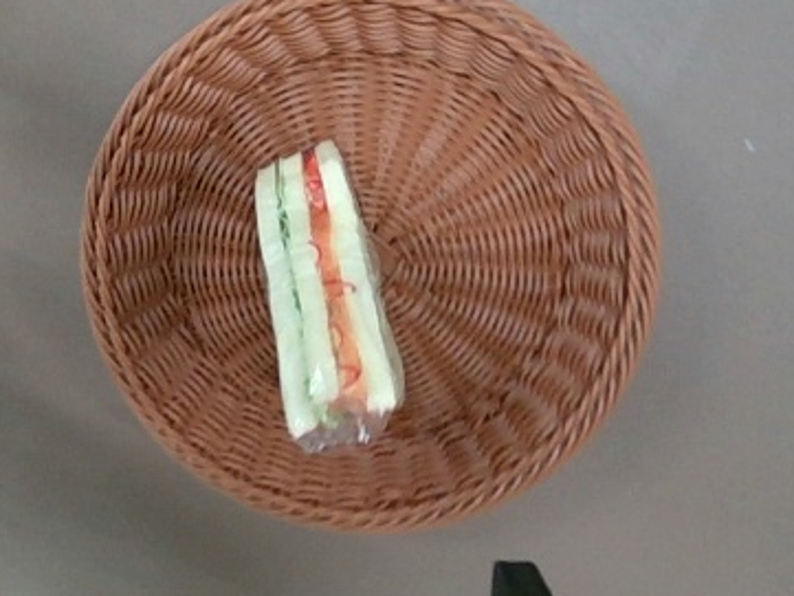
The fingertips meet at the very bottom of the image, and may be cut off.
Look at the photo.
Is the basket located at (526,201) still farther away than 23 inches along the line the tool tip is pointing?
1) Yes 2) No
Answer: 2
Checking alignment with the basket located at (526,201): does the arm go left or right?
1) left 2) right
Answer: 2
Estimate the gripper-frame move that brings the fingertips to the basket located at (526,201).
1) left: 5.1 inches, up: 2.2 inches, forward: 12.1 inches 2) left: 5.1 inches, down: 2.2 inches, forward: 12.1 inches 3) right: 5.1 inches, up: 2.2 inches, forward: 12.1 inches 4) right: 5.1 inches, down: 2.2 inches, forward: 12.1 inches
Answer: 3
